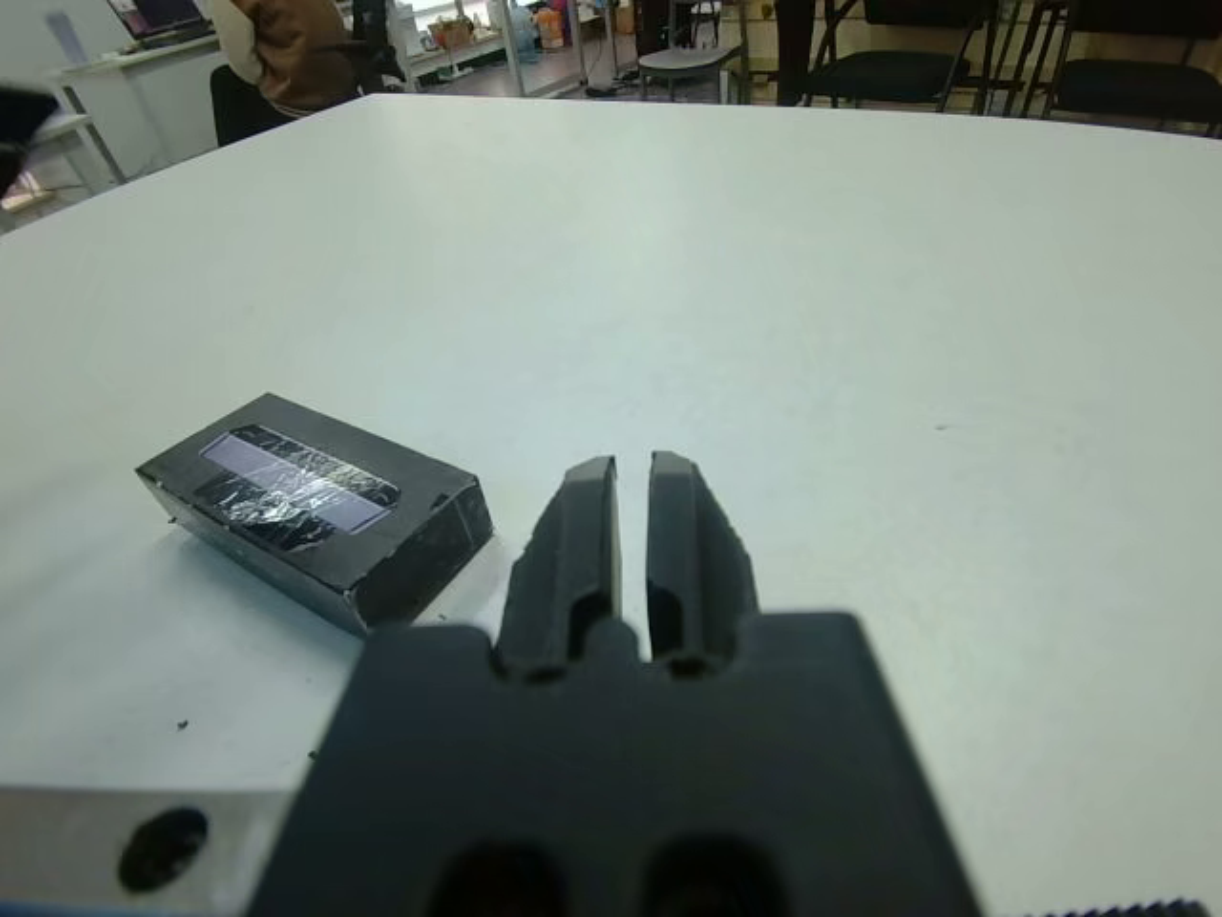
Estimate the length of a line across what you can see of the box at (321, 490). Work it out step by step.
Actual size ≈ 5.9 cm
Edge pixels: (266, 579), (359, 430)
Size in pixels = √((359 − 266)² + (579 − 430)²) = 176 px
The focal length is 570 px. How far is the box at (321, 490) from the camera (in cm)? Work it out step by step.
Distance = focal length × actual size ÷ size in pixels = 570 × 5.9 ÷ 176 = 19.1 cm
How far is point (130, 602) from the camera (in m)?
0.195
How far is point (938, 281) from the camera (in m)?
0.295
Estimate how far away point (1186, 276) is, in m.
0.277
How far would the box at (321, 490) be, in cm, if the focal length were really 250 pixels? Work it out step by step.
Distance = focal length × actual size ÷ size in pixels = 250 × 5.9 ÷ 176 = 8.4 cm
